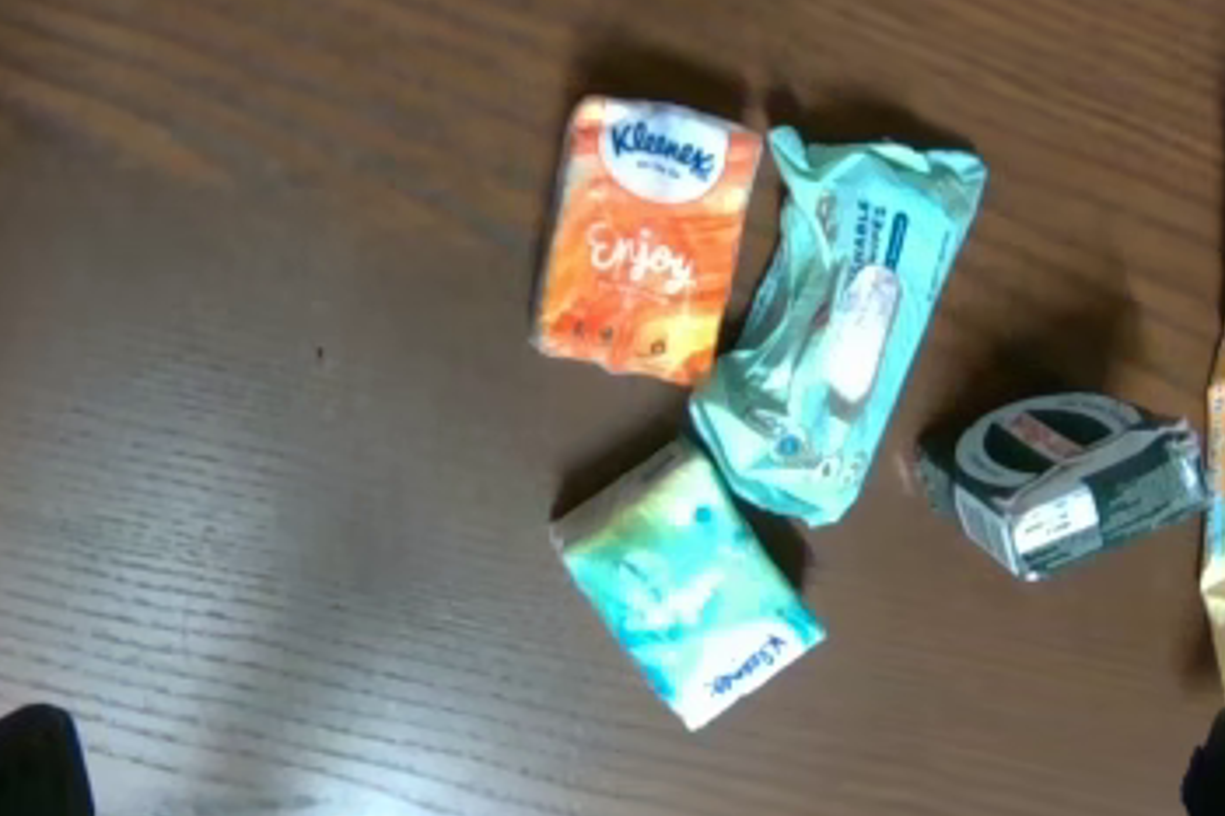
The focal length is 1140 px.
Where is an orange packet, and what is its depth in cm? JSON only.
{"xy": [663, 162], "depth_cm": 31.3}
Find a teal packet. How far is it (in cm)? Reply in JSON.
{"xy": [796, 400], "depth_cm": 32.8}
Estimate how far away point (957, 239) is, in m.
0.33
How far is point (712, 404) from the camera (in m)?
0.33
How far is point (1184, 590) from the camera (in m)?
0.41
